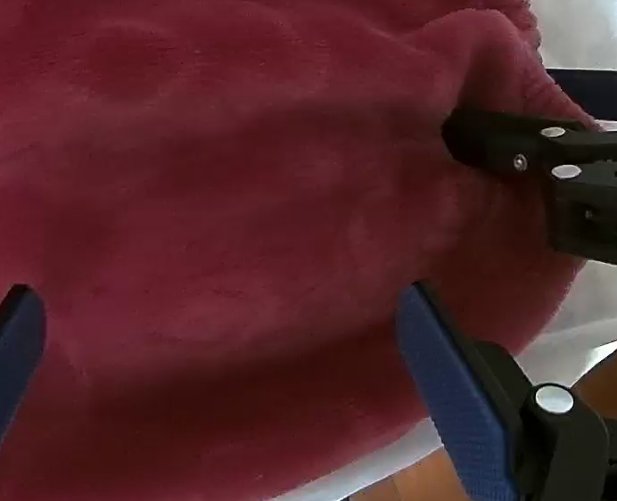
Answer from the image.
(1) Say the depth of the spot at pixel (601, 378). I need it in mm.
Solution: Depth: 975 millimeters.
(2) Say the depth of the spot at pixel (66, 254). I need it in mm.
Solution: Depth: 120 millimeters.
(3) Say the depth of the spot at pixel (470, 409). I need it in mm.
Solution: Depth: 88 millimeters.
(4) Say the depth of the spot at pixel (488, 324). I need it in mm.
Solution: Depth: 156 millimeters.
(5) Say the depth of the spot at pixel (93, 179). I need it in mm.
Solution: Depth: 120 millimeters.
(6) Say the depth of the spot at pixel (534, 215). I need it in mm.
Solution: Depth: 161 millimeters.
